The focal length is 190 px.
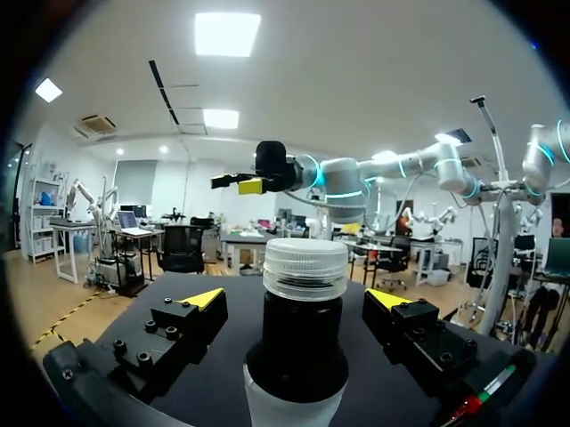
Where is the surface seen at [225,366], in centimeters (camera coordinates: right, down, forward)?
(-9.0, 20.4, 19.2)

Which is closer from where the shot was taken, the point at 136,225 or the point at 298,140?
the point at 136,225

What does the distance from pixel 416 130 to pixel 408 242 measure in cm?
208.2

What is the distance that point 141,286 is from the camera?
5.753ft

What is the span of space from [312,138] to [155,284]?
11.301 ft

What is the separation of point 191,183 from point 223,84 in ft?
9.89

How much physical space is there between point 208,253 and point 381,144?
4.39 m

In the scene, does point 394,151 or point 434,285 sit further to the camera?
point 394,151

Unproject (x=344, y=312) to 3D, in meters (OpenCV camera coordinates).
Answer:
(0.130, 0.227, 0.406)

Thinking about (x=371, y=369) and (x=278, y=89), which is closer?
(x=371, y=369)

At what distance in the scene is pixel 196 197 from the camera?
4.15 m

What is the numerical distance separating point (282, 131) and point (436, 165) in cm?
292.1

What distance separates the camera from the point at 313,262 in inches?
3.02

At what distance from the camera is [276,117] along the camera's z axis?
2588mm

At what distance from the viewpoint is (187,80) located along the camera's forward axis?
4.833 ft

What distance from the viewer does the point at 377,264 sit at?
9.629 ft

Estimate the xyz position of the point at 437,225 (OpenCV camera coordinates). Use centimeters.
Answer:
(304.9, 12.7, 305.3)

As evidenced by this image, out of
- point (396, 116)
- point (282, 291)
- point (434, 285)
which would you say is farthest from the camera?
point (434, 285)

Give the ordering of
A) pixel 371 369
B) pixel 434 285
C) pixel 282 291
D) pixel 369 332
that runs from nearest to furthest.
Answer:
pixel 282 291, pixel 371 369, pixel 369 332, pixel 434 285

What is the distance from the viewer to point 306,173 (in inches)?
18.79

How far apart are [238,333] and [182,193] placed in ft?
15.13

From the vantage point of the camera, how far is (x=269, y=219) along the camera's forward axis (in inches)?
187.26

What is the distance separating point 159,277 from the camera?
0.47 m
